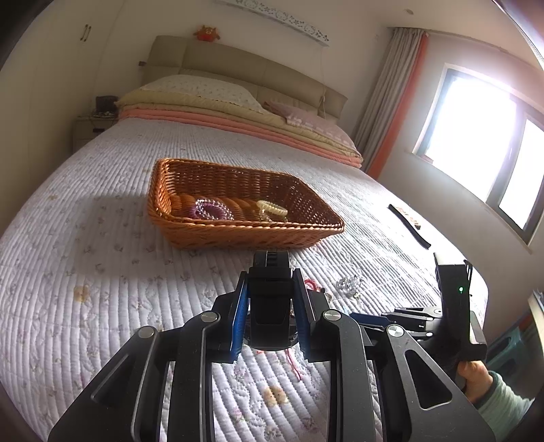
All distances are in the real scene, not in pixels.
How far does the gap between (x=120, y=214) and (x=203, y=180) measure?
0.156m

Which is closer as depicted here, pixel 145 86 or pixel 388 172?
pixel 145 86

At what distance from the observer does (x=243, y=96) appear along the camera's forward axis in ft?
3.513

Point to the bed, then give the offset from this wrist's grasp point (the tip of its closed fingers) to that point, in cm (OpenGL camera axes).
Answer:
(102, 271), offset (-18.3, -1.6, -3.8)

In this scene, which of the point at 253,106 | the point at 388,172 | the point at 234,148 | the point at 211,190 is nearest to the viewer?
the point at 211,190

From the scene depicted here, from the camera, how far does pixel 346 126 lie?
2.145 m

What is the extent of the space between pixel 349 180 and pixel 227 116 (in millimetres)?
744

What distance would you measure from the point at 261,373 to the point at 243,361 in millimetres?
20

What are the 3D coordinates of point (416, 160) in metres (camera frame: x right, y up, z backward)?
(1.448, 0.645, -1.654)

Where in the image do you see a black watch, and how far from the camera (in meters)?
(270, 299), 0.104 meters

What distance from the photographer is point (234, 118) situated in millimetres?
1045

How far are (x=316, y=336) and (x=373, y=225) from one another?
580mm

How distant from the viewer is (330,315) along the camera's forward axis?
0.076m

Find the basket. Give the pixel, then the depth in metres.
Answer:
[326, 211], 0.355 metres

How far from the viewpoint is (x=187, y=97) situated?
879 mm

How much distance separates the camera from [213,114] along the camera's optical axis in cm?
98.4

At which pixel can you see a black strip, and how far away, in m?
[410,226], 0.707 m

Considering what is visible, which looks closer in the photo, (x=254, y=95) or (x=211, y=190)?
(x=211, y=190)

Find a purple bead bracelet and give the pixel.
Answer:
[212, 208]

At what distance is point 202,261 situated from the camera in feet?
0.802

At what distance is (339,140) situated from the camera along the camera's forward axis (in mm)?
1429

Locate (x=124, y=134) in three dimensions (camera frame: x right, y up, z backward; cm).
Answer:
(-50.8, 31.4, -54.3)
